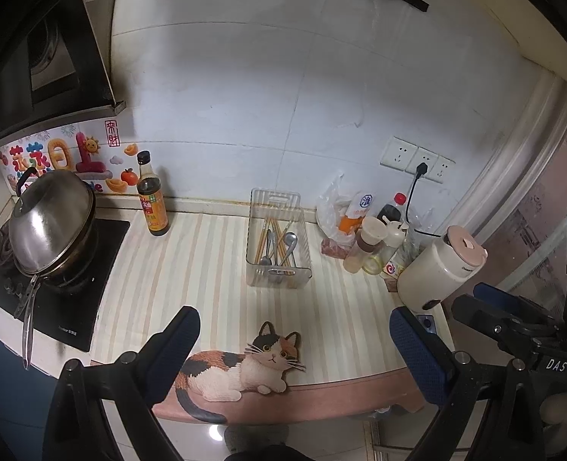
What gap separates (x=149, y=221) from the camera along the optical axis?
1.767 ft

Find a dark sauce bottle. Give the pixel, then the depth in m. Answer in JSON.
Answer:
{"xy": [152, 202], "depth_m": 0.494}

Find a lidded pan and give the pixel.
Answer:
(50, 225)

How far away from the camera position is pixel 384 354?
48.1 cm

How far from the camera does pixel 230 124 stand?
1.594ft

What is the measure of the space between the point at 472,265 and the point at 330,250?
392 mm

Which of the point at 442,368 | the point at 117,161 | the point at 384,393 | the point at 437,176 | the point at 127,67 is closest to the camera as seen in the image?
the point at 442,368

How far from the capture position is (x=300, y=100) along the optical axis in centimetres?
45.3

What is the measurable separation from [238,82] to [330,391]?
26.73 inches

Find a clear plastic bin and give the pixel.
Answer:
(278, 277)

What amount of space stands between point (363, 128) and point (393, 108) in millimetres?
94

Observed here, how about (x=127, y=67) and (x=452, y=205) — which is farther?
(x=452, y=205)

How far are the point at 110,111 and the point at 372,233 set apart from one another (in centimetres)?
65.3

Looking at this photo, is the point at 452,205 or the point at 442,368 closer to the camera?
the point at 442,368

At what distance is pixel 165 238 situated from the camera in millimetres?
578

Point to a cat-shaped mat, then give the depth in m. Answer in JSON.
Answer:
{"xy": [240, 366], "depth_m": 0.415}

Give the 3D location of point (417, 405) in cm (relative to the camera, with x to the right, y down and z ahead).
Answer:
(33.3, 44.0, 38.9)

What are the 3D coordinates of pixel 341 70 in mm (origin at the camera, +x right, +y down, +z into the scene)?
(118, -339, 398)

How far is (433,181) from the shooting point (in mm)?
618

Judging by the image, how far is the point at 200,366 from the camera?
0.39 meters

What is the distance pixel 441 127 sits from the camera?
482 mm
